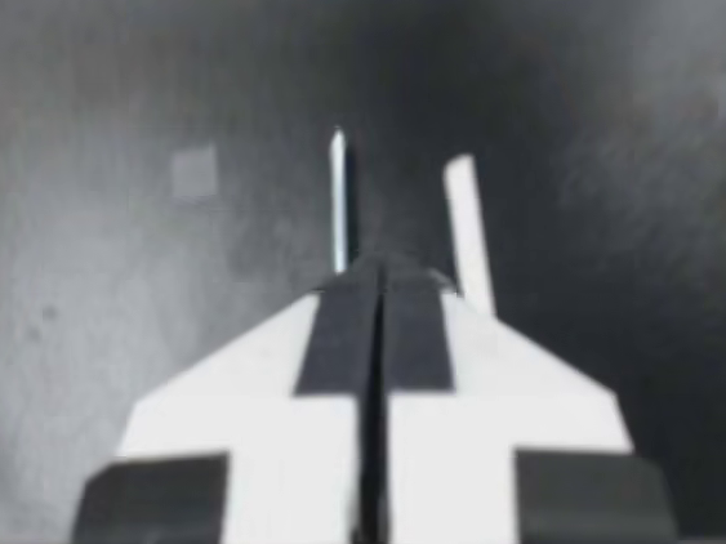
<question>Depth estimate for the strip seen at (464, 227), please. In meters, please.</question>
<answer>0.316</answer>
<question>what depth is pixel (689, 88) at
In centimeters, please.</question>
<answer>32.0</answer>
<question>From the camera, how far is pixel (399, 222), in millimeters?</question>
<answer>321</answer>
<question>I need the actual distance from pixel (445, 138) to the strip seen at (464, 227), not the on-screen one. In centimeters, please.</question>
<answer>3.9</answer>
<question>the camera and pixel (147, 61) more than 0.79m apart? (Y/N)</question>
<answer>N</answer>
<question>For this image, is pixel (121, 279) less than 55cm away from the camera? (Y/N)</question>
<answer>Y</answer>
